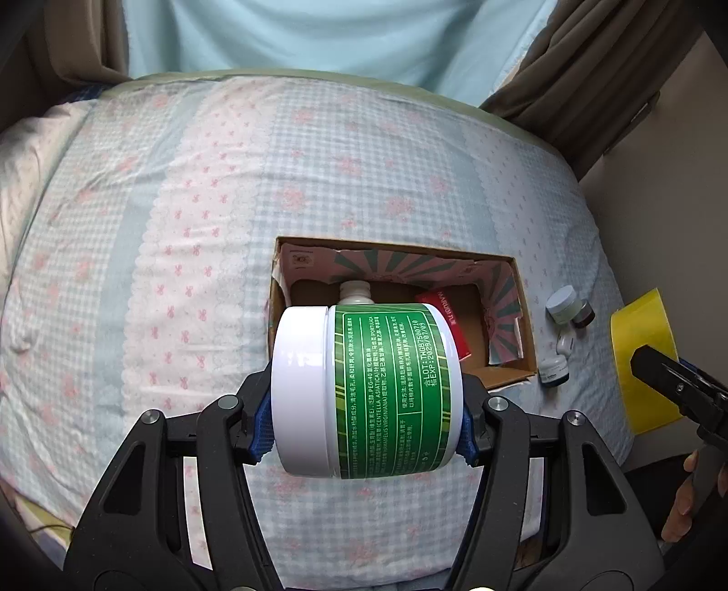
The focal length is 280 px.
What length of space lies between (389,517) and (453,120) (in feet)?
2.614

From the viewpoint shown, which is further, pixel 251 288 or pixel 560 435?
pixel 251 288

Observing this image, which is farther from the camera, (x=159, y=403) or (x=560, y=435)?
(x=159, y=403)

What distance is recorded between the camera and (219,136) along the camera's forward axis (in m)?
0.417

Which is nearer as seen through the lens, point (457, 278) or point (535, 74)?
point (457, 278)

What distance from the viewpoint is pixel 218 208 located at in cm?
37.3

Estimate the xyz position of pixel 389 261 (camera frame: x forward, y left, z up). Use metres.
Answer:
(0.338, -0.030, 0.020)

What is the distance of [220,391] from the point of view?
0.955ft

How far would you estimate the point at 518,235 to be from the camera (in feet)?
1.665

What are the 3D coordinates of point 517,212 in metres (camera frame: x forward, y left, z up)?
(0.533, -0.331, 0.141)

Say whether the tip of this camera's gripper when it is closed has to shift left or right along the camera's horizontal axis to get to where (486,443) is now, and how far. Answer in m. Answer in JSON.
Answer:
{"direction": "right", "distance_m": 0.035}

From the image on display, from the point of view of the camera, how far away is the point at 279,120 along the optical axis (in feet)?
1.518

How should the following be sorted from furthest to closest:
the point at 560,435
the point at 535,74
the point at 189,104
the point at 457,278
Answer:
1. the point at 535,74
2. the point at 189,104
3. the point at 457,278
4. the point at 560,435

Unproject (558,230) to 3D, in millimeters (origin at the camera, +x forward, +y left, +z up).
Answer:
(559, -473, 117)

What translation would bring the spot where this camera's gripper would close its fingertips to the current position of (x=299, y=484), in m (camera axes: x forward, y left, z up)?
(0.139, 0.080, -0.220)

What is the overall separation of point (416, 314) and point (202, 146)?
1.643 feet

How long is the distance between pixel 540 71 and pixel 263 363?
0.958 m

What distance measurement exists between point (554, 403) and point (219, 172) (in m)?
0.721

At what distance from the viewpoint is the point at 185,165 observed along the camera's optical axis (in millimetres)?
382

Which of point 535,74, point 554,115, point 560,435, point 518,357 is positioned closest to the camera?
point 560,435

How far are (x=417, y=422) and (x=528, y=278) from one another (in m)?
0.506

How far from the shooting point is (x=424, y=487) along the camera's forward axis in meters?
0.300

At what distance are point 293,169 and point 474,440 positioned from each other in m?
0.452

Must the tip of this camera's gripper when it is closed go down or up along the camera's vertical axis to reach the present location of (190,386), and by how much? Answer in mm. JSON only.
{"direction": "down", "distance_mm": 100}

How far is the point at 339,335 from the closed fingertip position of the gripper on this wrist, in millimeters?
47

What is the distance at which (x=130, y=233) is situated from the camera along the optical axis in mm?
320

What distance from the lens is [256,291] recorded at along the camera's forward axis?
1.143 feet
